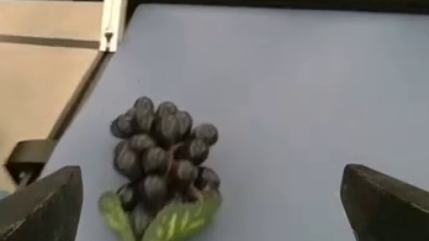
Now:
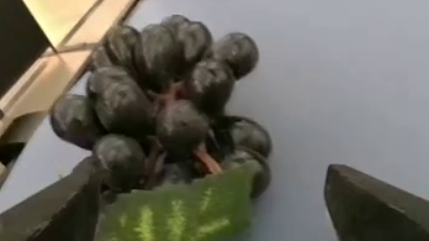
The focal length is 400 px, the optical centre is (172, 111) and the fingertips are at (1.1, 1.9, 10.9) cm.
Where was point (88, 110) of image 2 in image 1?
[137, 159]
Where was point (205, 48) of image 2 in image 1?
[191, 129]
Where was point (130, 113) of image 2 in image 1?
[161, 164]
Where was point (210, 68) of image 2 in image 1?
[198, 144]
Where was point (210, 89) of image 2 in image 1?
[198, 155]
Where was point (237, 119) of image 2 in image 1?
[204, 169]
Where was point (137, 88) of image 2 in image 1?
[162, 150]
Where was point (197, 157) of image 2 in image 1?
[191, 189]
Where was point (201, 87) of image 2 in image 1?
[193, 153]
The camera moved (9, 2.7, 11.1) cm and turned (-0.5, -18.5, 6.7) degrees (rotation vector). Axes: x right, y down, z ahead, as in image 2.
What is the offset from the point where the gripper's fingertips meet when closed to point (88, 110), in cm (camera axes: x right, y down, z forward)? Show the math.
Match in image 1: (137, 159)
Lens distortion: small
Without the rotation = (137, 159) rotated by (0.5, 18.5, -6.7) degrees = (274, 153)
Disparity in x = 274 - 88 = 186 px
Pixels from centre = 274 - 172 = 102 px
Depth = (focal length · move right - pixels from centre · move ahead) / disparity = (400 · 9 - 102 · 11.1) / 186 = (3600 - 1132.2) / 186 = 2467.8 / 186 = 13.3 cm
Right of the camera = (x - centre x) · depth / focal length = (88 - 172) · 13.3 / 400 = -2.8 cm
Down from the camera = (y - centre y) · depth / focal length = (110 - 111) · 13.3 / 400 = 0.0 cm
From the fingertips = (right, down, depth) - fingertips = (-2.8, 0.0, 13.3) - (1.1, 1.9, 10.9) = (-3.9, -1.9, 2.4) cm
Between the fingers? no
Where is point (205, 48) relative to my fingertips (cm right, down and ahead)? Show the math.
Match in image 1: (191, 129)
Lens distortion: small
Without the rotation = (191, 129) rotated by (0.5, 18.5, -6.7) degrees = (329, 116)
Disparity in x = 329 - 205 = 124 px
Pixels from centre = 329 - 172 = 157 px
Depth = (focal length · move right - pixels from centre · move ahead) / disparity = (400 · 9 - 157 · 11.1) / 124 = (3600 - 1742.7) / 124 = 1857.3 / 124 = 15.0 cm
Right of the camera = (x - centre x) · depth / focal length = (205 - 172) · 15.0 / 400 = 1.2 cm
Down from the camera = (y - centre y) · depth / focal length = (48 - 111) · 15.0 / 400 = -2.4 cm
From the fingertips = (right, down, depth) - fingertips = (1.2, -2.4, 15.0) - (1.1, 1.9, 10.9) = (0.1, -4.3, 4.1) cm
Between the fingers? no
